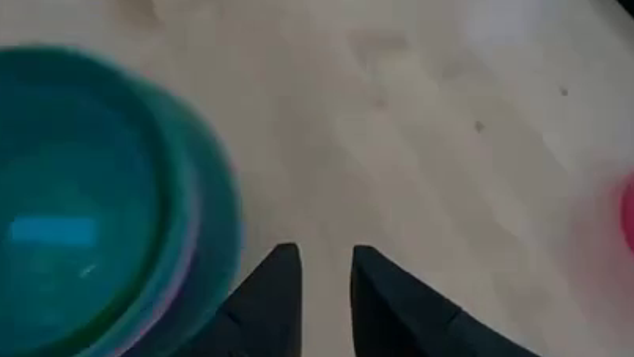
TCP advance needed to reach the teal bowl at 22,219 (centimeters) = 12.1
the teal bowl at 22,219 offset from gripper (L/R) (centimeters) = 12.6 to the left
